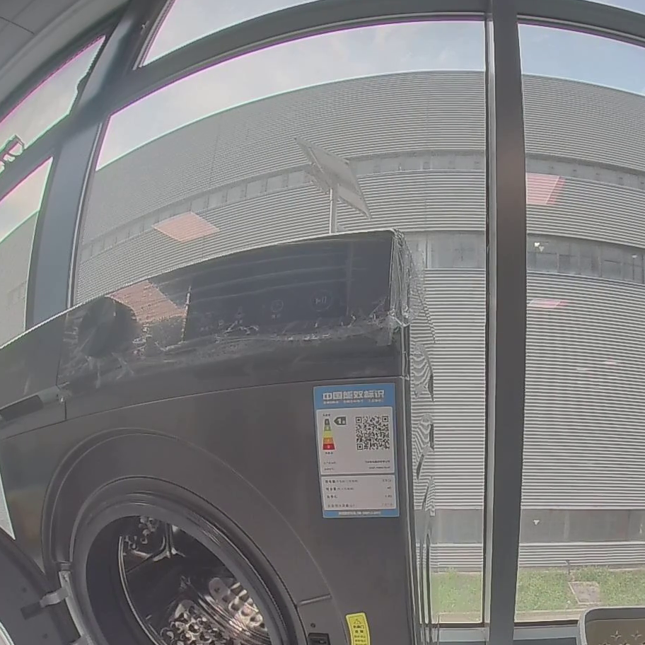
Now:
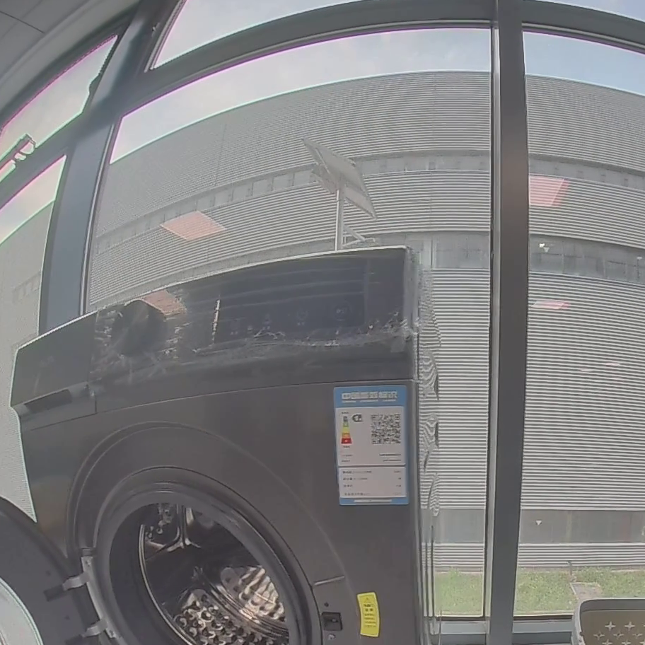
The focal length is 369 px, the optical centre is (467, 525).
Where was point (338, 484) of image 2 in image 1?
[321, 494]
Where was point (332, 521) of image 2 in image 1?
[315, 535]
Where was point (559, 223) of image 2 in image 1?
[554, 220]
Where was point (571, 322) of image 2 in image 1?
[569, 319]
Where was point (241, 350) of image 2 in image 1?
[212, 347]
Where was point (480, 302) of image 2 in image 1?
[476, 300]
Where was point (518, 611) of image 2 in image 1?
[519, 615]
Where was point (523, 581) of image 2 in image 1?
[521, 582]
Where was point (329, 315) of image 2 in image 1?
[308, 305]
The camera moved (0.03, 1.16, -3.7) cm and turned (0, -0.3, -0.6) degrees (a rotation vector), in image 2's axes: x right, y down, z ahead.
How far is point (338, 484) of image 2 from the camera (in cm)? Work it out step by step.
Same point in image 1: (321, 494)
Lens distortion: too large to triangulate
Estimated depth ≈ 33.8 cm
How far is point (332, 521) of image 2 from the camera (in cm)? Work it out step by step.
Same point in image 1: (315, 535)
Lens distortion: too large to triangulate
Estimated depth ≈ 35.0 cm
